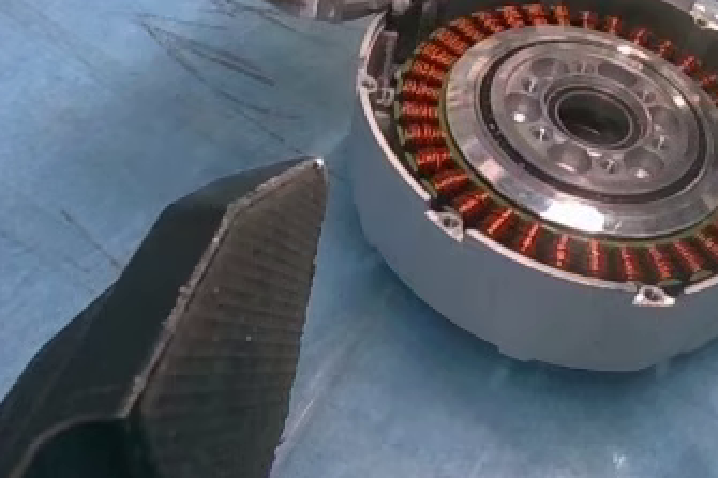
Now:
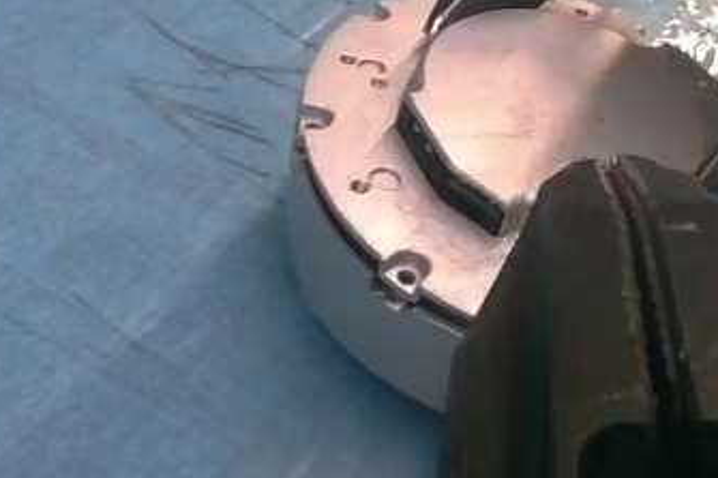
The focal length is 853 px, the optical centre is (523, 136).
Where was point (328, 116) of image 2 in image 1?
moved
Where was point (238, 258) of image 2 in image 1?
hidden
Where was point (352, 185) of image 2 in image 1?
moved
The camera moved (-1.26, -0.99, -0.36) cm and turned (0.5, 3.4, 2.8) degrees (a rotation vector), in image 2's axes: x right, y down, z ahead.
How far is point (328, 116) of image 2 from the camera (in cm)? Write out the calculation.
Match in image 1: it moved, so can't triangulate
Depth by eye ≈ 15.5 cm
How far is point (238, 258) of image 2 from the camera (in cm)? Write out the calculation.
Match in image 1: hidden, so can't triangulate
Depth by eye ≈ 17.8 cm
